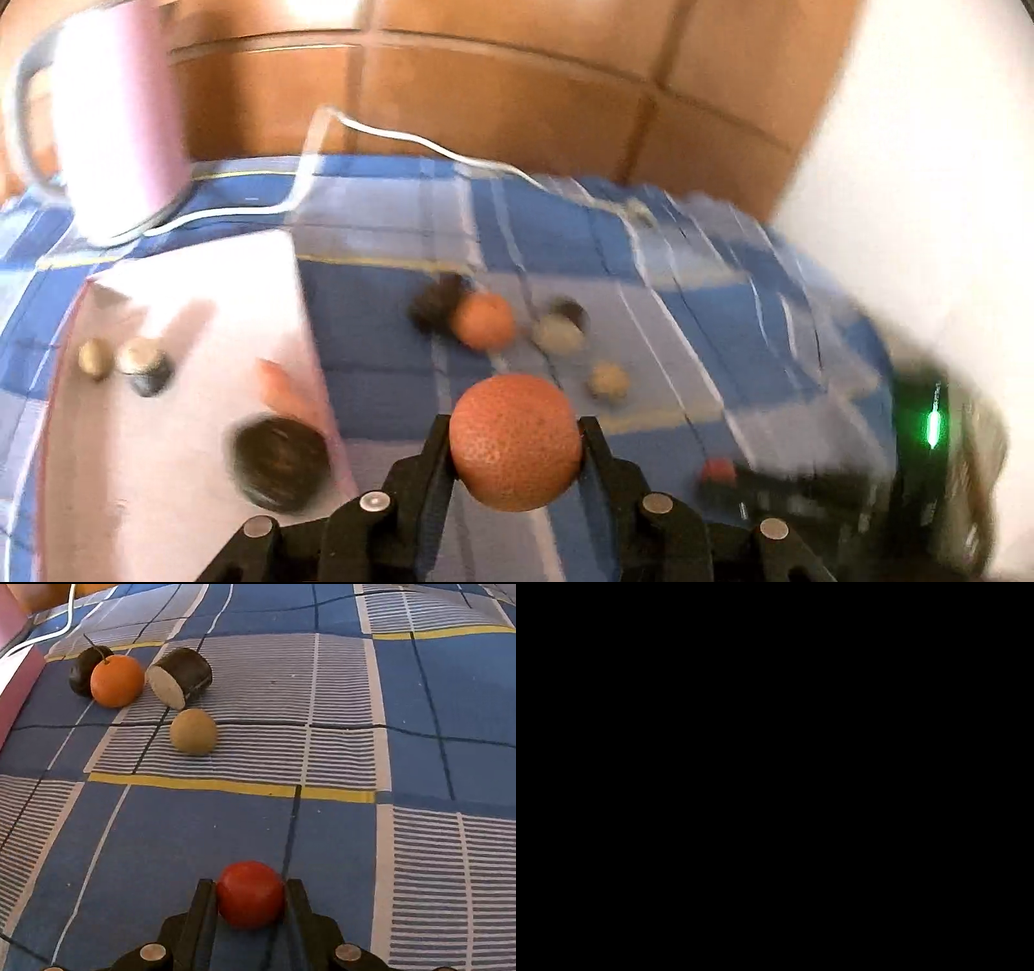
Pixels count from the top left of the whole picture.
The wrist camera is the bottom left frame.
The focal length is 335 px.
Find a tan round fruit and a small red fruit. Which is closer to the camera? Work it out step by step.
Tan round fruit: at (193, 729), depth ≈ 17.0 cm
Small red fruit: at (250, 893), depth ≈ 11.0 cm
Comparison: 11.0 < 17.0
Closer: small red fruit
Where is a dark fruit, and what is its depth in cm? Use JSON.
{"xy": [83, 675], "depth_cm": 21.8}
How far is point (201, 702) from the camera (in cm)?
21.0
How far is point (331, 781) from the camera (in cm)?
15.7
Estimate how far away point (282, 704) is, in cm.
19.5
